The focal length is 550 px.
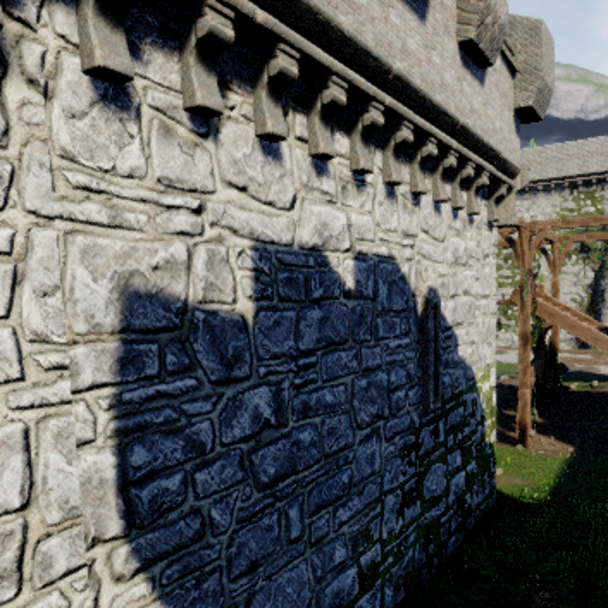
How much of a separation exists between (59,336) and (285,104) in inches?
150

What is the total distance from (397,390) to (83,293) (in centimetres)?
576

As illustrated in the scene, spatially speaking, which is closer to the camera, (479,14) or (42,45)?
(42,45)

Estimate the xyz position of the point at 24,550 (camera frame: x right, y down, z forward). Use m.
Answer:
(-1.94, 1.73, 3.81)

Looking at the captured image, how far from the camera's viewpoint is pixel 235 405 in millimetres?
5680

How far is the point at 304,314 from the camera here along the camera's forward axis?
22.2 feet

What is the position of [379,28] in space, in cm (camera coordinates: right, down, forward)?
(100, -345, 746)

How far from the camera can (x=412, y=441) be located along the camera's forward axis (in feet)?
30.8

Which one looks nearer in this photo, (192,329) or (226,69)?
(192,329)

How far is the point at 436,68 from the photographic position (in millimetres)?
9086

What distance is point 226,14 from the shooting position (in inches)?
206

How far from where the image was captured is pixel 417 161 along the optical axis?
9.31 m

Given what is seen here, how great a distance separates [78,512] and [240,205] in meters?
3.27

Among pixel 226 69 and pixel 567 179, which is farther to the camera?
pixel 567 179

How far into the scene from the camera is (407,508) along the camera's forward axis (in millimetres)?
9175

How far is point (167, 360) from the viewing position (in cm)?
499

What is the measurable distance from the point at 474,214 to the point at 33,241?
32.0 feet

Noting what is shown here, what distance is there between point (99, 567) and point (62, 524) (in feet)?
1.81

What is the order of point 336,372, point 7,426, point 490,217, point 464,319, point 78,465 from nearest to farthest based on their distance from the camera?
point 7,426 < point 78,465 < point 336,372 < point 464,319 < point 490,217

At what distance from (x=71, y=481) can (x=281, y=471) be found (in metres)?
2.69

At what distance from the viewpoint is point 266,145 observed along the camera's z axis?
6.26 meters

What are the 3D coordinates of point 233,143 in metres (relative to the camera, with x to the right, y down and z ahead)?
(-0.68, -1.56, 5.83)

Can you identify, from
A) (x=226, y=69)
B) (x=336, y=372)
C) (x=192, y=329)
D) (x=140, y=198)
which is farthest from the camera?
(x=336, y=372)
